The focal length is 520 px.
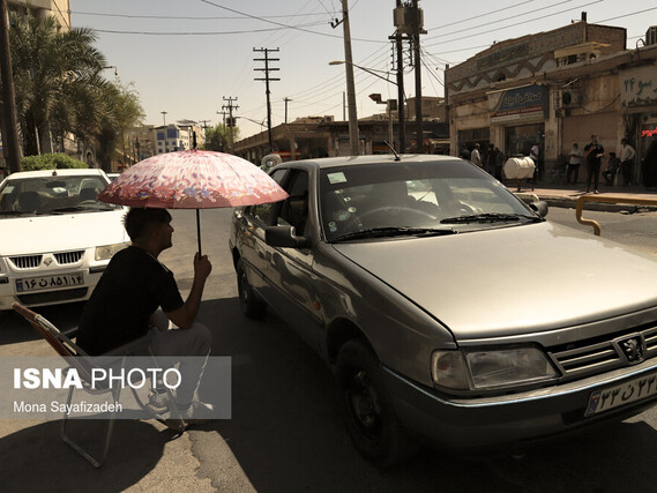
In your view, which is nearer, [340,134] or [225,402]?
[225,402]

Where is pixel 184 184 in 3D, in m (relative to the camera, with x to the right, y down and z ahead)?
(-0.74, -0.32, 2.69)

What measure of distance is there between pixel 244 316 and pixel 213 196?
285 cm

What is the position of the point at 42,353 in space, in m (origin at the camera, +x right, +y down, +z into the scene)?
(-2.48, 0.93, 4.58)

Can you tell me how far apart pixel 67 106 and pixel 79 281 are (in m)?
19.5

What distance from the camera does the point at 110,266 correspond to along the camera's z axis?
283 cm

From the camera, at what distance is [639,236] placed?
8760 mm

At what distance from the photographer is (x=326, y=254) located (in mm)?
3009

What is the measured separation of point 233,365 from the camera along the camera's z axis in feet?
13.4

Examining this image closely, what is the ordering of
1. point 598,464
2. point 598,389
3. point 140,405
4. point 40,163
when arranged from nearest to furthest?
point 598,389 < point 598,464 < point 140,405 < point 40,163

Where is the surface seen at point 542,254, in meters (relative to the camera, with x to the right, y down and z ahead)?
(1.14, 0.04, 2.74)

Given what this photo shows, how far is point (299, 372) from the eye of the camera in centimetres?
389

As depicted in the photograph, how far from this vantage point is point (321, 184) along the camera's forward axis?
3.61 meters

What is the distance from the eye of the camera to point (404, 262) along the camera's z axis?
2.67 metres

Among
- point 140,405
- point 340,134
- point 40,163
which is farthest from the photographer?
point 340,134

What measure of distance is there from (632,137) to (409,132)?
31.5 metres

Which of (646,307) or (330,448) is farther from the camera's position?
(330,448)

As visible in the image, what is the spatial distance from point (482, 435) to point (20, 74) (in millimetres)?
23595

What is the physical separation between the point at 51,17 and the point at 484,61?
88.9 feet

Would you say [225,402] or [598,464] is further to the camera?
[225,402]

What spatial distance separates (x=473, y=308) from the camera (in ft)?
7.05

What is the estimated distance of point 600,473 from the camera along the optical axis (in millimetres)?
2429

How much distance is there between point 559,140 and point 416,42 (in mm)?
8101
